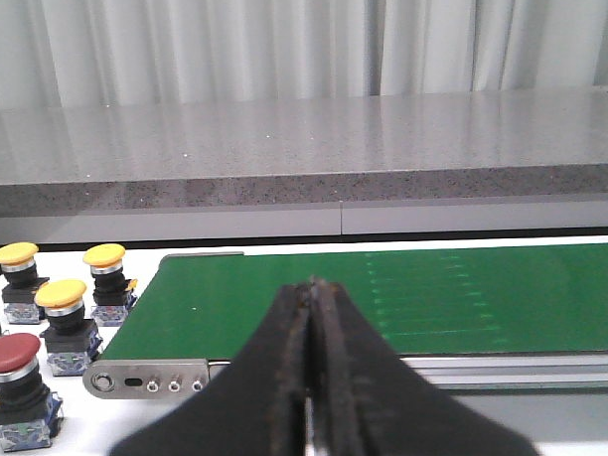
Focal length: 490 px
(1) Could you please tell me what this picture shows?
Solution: It shows a flat green surface in a metal frame, with several dark blocks with round coloured tops standing to its left.
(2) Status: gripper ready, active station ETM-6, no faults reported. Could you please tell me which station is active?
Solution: Station ETM-6.
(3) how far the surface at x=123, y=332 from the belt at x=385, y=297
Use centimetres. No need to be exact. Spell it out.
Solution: Nineteen centimetres.
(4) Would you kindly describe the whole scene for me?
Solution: A wide green panel with a silvery metal frame sits on a pale surface, and a few dark blocks with round yellow or red tops stand on the left. Behind them is a long grey speckled band, with a light grey ribbed backdrop above it. A blurry dark shape rises from the bottom of the view in the foreground.
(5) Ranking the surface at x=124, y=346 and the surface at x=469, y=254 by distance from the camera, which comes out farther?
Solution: The surface at x=469, y=254.
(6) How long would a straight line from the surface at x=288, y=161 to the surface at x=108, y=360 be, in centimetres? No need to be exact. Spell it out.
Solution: Thirty-nine centimetres.
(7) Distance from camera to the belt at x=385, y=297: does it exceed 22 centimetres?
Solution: Yes.
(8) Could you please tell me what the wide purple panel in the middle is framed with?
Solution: The wide panel is actually green, and its frame looks like silvery metal.
